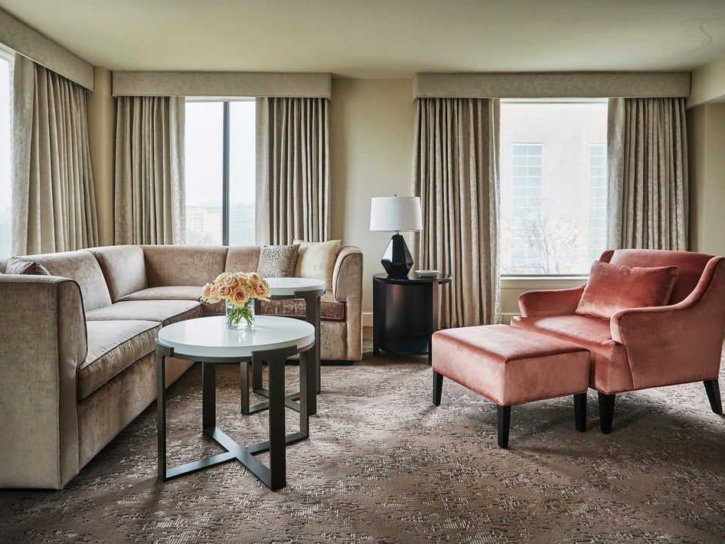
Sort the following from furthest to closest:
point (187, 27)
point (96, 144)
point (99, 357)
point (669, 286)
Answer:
1. point (96, 144)
2. point (187, 27)
3. point (669, 286)
4. point (99, 357)

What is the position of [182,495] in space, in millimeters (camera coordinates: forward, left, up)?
(1981, 652, -808)

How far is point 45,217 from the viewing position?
170 inches

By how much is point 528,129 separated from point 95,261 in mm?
4291

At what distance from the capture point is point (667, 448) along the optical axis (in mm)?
2470

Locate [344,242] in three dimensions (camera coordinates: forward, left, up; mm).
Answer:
(5548, 179, 297)

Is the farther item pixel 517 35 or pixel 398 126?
pixel 398 126

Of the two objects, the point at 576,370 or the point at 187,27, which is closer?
the point at 576,370

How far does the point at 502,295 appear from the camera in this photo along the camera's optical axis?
5.63 m

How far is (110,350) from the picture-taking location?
2.38m

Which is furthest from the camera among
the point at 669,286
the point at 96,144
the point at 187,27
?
the point at 96,144

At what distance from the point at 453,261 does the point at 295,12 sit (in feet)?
8.82

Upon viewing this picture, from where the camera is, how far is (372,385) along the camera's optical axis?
345cm

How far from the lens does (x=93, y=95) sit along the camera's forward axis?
16.7 feet

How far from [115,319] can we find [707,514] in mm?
2941

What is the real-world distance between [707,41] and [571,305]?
2.64 metres

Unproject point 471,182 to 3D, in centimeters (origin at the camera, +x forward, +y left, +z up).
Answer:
(536, -106, 87)

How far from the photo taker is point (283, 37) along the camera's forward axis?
425 cm

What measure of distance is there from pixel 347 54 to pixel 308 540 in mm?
4004

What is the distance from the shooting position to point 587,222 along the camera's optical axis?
5729 millimetres

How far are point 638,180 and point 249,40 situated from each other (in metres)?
3.83

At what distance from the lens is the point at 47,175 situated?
4305 mm
